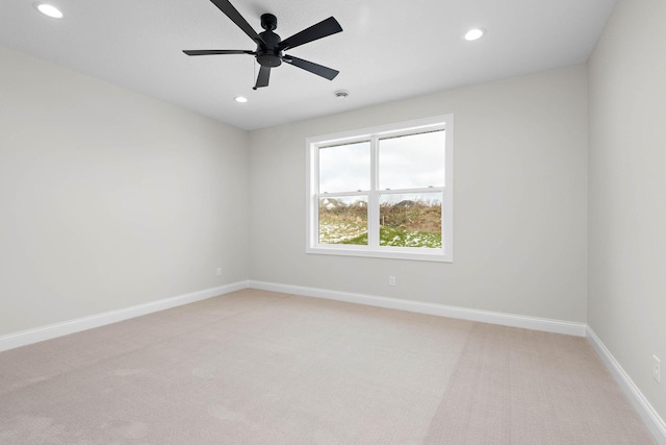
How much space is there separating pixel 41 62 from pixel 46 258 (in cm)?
188

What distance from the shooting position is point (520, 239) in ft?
11.1

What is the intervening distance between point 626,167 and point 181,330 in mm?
3992

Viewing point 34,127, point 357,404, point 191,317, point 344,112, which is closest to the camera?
point 357,404

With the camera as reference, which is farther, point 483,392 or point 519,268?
point 519,268

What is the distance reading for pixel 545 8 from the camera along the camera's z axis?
2326 millimetres

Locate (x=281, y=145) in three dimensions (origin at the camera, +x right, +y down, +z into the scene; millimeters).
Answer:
(-826, -1235, 5113)

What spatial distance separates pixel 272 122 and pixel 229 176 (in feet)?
3.62

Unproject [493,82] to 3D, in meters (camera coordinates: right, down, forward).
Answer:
(1.77, -1.54, 3.52)

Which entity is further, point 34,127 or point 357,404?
point 34,127

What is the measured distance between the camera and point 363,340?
3047mm

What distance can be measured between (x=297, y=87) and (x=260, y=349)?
9.28ft

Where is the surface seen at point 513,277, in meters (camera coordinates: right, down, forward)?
(1.94, 0.59, 3.43)

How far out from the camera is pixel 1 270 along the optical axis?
2.80 m

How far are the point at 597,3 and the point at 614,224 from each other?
1.58 meters

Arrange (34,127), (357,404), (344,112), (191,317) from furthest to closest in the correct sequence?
(344,112)
(191,317)
(34,127)
(357,404)

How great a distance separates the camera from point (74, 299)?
10.8 feet

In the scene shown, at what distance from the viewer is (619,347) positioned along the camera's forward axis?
2.25 meters

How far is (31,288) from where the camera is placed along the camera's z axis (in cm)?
298

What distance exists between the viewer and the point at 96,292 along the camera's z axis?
3465 mm

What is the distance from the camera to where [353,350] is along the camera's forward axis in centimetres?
281

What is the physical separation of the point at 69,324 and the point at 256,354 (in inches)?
82.1

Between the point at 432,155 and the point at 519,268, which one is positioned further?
the point at 432,155
